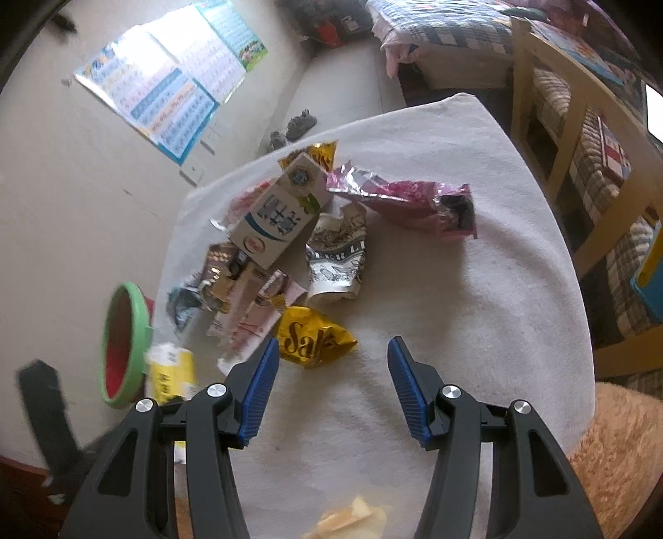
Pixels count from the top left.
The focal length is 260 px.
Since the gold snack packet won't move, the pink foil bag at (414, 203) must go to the left in the image to meet it.
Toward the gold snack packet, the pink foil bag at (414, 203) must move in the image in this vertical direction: down.
